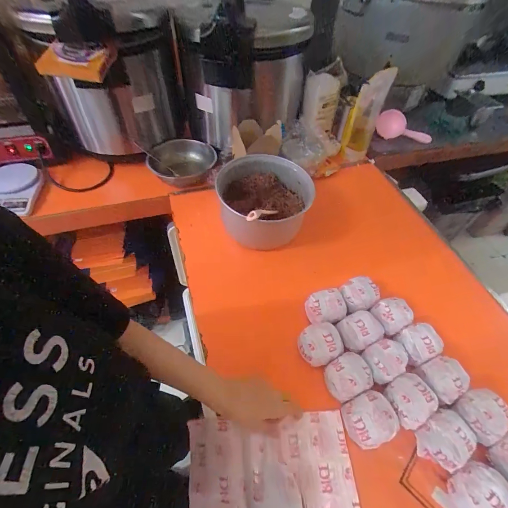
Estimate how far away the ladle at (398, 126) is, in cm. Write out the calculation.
Edges: (375, 130), (430, 136)
Actual size ~ 20.0 cm
Size in the image = sqrt((430 - 375)**2 + (136 - 130)**2) = 55 px
Focal length ~ 290 px
Distance from the camera = focal length * actual size / size in the image = 290 * 20.0 / 55 = 105.5 cm
